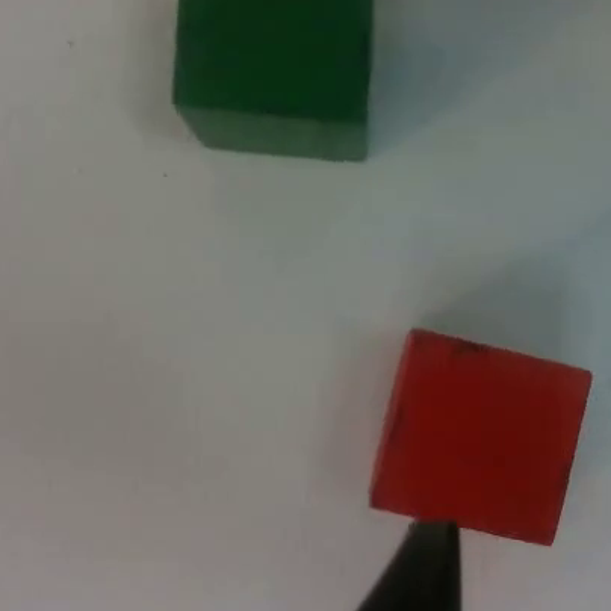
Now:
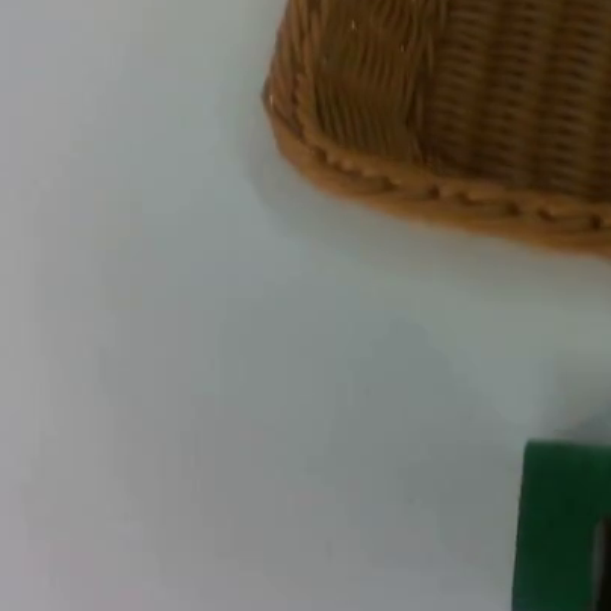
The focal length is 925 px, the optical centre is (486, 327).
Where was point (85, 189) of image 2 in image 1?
out of view
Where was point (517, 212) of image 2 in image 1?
out of view
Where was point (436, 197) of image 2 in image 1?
out of view
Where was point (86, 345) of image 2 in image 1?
out of view
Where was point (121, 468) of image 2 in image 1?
out of view
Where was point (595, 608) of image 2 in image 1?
on the gripper
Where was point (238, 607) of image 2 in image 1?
out of view
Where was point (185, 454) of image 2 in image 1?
out of view
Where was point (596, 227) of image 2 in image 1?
out of view
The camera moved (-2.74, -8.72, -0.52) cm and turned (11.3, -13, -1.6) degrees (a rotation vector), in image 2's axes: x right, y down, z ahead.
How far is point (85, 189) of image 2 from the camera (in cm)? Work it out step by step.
In image 1: out of view, so can't triangulate
Depth by eye ~ 36.1 cm
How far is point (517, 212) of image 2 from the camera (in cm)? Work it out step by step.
In image 1: out of view, so can't triangulate
Depth by eye ~ 27.1 cm
